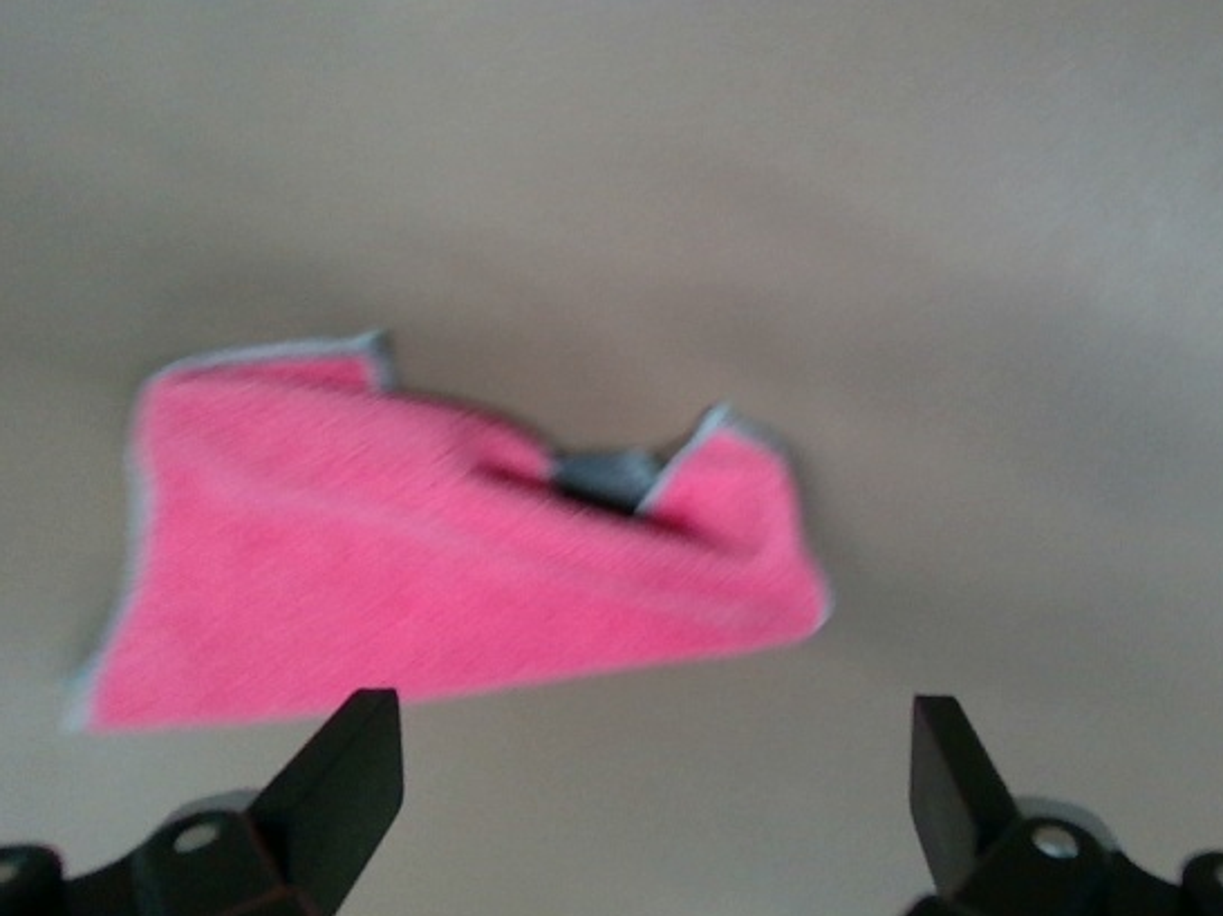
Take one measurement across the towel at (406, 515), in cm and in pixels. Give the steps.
Real size ≈ 23.0 cm
Endpoints: (132, 550), (786, 468)
Apparent size = sqrt((786 - 132)^2 + (550 - 468)^2) = 659 px
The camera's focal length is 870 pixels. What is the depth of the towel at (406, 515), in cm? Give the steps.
Distance from the camera = focal length * real size / apparent size = 870 * 23.0 / 659 = 30.4 cm
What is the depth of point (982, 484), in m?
0.313
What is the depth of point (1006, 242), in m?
0.286
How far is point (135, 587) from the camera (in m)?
0.305
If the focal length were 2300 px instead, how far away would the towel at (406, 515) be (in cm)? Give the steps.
Distance from the camera = focal length * real size / apparent size = 2300 * 23.0 / 659 = 80.3 cm
